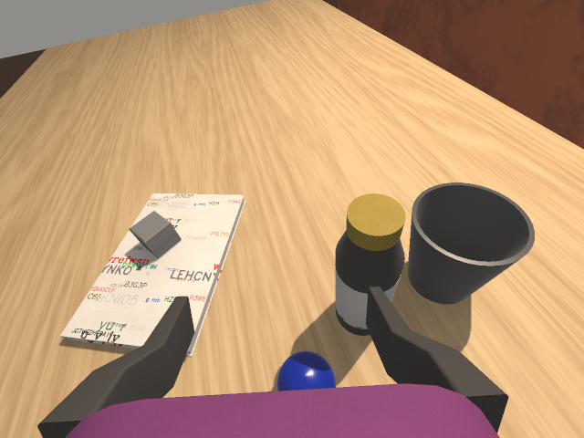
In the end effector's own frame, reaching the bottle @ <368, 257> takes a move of 0.049 metres to the right, 0.013 metres up and 0.026 metres forward.
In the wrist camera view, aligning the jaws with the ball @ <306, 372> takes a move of 0.016 metres to the right and 0.067 metres down.
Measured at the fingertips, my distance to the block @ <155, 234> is 0.191 metres.
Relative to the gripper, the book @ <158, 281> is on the left.
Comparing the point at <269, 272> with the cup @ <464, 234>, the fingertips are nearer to the point at <269, 272>.
